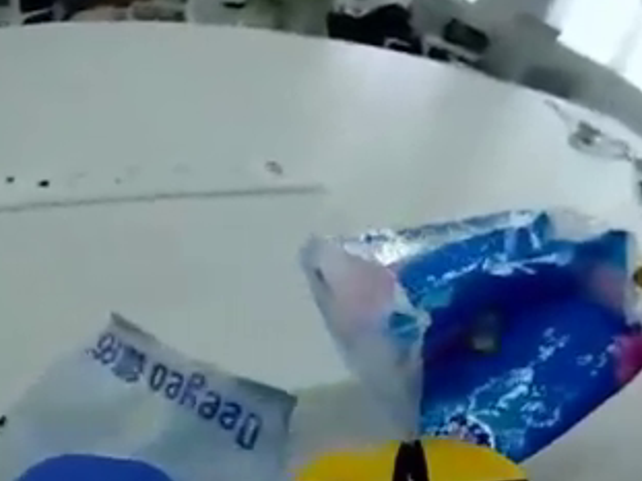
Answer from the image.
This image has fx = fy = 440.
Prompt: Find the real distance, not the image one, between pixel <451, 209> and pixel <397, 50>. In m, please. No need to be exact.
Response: about 2.14 m

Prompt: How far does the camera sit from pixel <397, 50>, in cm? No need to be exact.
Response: about 225 cm

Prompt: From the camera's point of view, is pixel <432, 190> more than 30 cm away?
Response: yes

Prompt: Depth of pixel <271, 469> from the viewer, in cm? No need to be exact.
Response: about 16 cm

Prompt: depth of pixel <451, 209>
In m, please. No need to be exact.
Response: about 0.40 m

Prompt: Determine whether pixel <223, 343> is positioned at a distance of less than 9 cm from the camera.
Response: no

